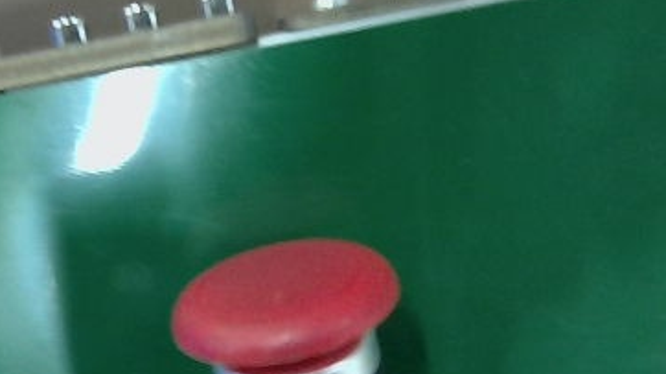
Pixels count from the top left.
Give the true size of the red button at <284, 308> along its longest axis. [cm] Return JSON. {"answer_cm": 4.2}
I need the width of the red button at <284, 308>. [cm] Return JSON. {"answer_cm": 2.5}
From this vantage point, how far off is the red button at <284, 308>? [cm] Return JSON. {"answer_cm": 15.1}
